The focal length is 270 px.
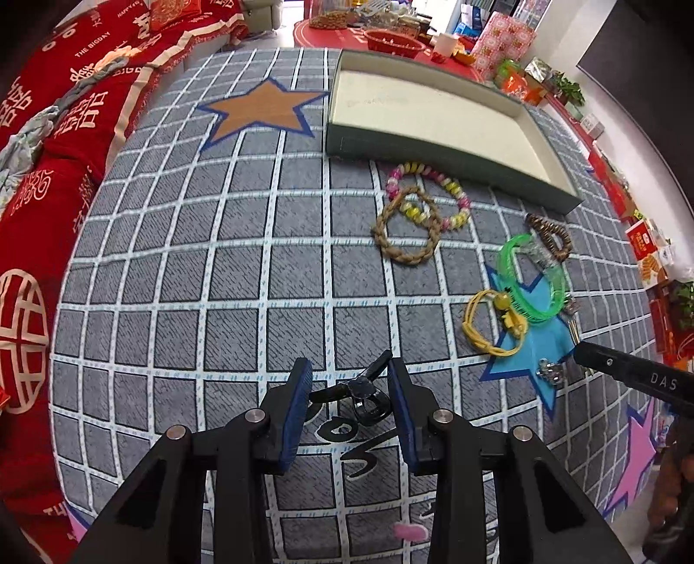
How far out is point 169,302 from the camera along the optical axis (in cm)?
14.5

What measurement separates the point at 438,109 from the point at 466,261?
0.213 meters

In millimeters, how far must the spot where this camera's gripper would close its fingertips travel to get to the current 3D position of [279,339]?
46

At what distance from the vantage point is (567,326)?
184 millimetres

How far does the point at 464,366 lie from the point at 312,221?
14.1cm

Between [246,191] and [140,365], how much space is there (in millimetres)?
145

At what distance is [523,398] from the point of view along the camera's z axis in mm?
157

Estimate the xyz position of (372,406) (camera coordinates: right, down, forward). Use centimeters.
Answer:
(1.1, 5.1, 11.8)

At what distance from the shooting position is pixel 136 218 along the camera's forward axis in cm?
16.1

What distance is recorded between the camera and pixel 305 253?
0.553 feet

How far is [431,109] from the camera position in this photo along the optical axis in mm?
251

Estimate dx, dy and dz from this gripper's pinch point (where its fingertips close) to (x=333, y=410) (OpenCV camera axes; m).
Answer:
(-0.009, 0.028, 0.010)

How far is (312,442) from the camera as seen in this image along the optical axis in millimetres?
132

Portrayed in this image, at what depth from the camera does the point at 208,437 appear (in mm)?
66

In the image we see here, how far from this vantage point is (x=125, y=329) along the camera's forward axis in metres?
0.135

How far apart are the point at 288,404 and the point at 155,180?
22.7 centimetres

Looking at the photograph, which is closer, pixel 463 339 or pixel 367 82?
pixel 463 339

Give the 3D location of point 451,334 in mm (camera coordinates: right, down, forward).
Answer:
(66, 24, 165)

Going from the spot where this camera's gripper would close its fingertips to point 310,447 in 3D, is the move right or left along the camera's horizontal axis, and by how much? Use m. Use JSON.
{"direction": "left", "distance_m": 0.022}

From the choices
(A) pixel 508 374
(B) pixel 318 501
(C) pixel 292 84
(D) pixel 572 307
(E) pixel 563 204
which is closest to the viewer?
(B) pixel 318 501

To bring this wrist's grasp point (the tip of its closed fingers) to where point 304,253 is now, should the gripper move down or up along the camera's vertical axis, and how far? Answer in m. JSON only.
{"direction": "up", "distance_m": 0.063}

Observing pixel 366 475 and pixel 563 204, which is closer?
pixel 366 475

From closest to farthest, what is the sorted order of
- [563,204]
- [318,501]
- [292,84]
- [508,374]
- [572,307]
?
[318,501]
[508,374]
[572,307]
[563,204]
[292,84]

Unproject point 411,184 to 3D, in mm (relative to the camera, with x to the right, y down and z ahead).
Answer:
(50, -93, 203)

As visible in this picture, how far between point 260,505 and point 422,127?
1.006 ft

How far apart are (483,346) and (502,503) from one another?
0.391 ft

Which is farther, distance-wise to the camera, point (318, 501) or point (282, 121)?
point (282, 121)
